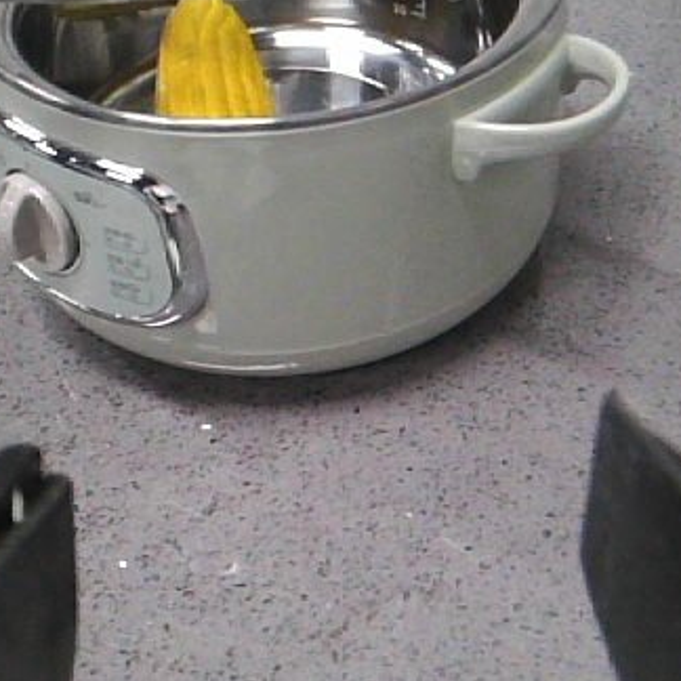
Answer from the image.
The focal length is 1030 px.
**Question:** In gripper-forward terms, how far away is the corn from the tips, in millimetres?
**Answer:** about 332 mm

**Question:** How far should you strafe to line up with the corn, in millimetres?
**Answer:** left: 45 mm

